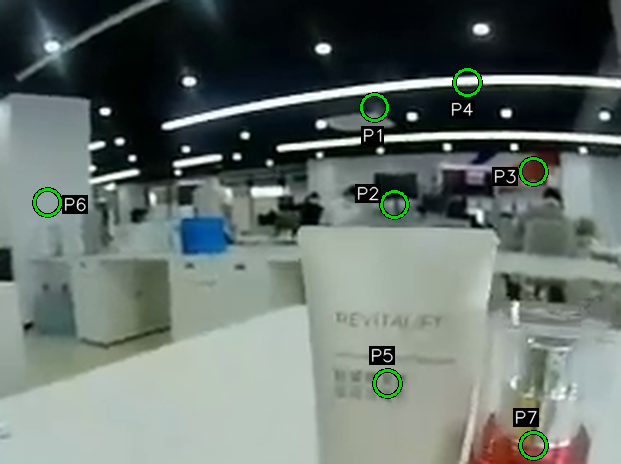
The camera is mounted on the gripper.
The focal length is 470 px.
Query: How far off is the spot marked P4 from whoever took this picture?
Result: About 470 centimeters.
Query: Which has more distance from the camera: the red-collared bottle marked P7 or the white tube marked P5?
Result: The white tube.
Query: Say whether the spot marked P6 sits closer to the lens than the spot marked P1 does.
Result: Yes.
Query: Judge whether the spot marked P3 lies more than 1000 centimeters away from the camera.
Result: No.
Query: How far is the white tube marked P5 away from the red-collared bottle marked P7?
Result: About 5 centimeters.
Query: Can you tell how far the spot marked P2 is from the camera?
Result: About 546 centimeters.
